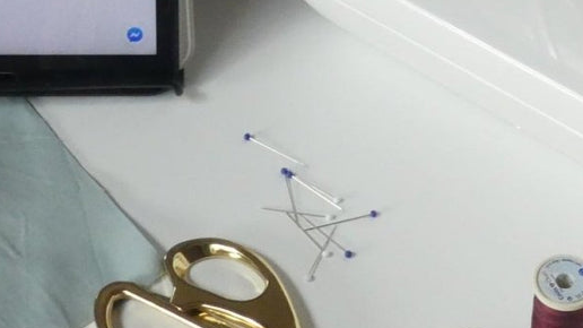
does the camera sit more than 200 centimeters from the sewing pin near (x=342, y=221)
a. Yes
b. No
b
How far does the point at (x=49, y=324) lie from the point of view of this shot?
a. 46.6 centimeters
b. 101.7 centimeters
b
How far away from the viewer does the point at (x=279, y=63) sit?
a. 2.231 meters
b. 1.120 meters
b
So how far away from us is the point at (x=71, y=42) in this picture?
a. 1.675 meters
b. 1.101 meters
b
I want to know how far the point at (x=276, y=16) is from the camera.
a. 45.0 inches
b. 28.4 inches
a
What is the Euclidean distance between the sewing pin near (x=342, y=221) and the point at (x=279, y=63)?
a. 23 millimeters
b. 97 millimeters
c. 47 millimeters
b
